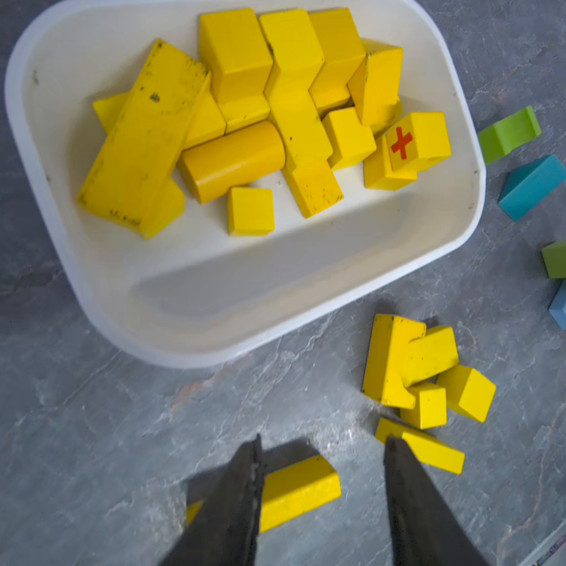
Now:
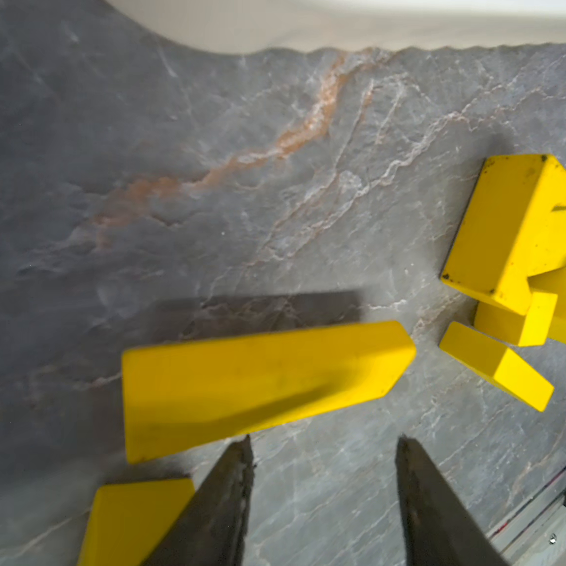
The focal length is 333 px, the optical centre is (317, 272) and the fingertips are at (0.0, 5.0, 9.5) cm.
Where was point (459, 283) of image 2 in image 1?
[368, 395]
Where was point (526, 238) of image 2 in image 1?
[396, 363]
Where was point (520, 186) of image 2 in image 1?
[386, 334]
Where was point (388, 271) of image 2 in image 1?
[323, 396]
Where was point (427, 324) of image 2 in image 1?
[361, 423]
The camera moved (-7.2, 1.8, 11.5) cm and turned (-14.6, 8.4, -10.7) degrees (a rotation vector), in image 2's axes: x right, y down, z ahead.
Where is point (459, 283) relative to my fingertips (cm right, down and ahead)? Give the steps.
In image 1: (368, 395)
Lens distortion: small
Corrected for the turn = (368, 395) rotated by (14.6, -8.4, 10.7) degrees = (303, 307)
Disparity in x = 303 - 459 = -156 px
Pixels from centre = 303 - 317 = -14 px
Depth = (focal length * move right - pixels from centre * move ahead) / disparity = (333 * (-7.2) - (-14) * 11.5) / (-156) = (-2397.6 - (-161)) / (-156) = -2236.6 / (-156) = 14.3 cm
Right of the camera = (x - centre x) * depth / focal length = (459 - 317) * 14.3 / 333 = 6.1 cm
Down from the camera = (y - centre y) * depth / focal length = (283 - 272) * 14.3 / 333 = 0.5 cm
Offset = (right, down, depth) - fingertips = (6.1, 0.5, 14.3) - (0.0, 5.0, 9.5) = (6.1, -4.5, 4.8) cm
Between the fingers? no
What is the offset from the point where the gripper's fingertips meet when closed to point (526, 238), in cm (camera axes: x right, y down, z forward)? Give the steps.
In image 1: (396, 363)
Lens distortion: small
Corrected for the turn = (396, 363) rotated by (14.6, -8.4, 10.7) degrees = (334, 283)
Disparity in x = 334 - 526 = -192 px
Pixels from centre = 334 - 317 = 17 px
Depth = (focal length * move right - pixels from centre * move ahead) / disparity = (333 * (-7.2) - 17 * 11.5) / (-192) = (-2397.6 - 195.5) / (-192) = -2593.1 / (-192) = 13.5 cm
Right of the camera = (x - centre x) * depth / focal length = (526 - 317) * 13.5 / 333 = 8.5 cm
Down from the camera = (y - centre y) * depth / focal length = (238 - 272) * 13.5 / 333 = -1.4 cm
Offset = (right, down, depth) - fingertips = (8.5, -1.4, 13.5) - (0.0, 5.0, 9.5) = (8.5, -6.4, 4.0) cm
Between the fingers? no
